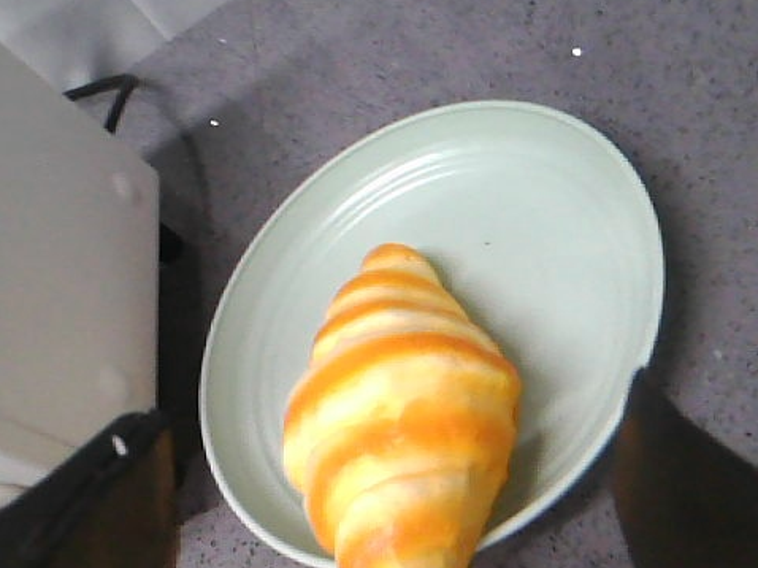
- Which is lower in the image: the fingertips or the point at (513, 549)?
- In the image, the point at (513, 549) appears lower than the fingertips.
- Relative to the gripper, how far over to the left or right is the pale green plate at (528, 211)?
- Just about 5.8 centimetres to the right.
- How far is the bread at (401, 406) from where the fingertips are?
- About 11.5 centimetres from the bread at (401, 406).
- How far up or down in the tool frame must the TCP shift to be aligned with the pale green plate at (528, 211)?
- Shift 2.6 centimetres down.
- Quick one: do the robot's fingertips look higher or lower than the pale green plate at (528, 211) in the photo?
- The robot's fingertips are lower in the photo.
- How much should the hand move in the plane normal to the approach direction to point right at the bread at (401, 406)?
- You'd move 0.4 centimetres to the right and 5.4 centimetres down.
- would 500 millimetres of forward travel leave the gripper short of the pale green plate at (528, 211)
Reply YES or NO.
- NO
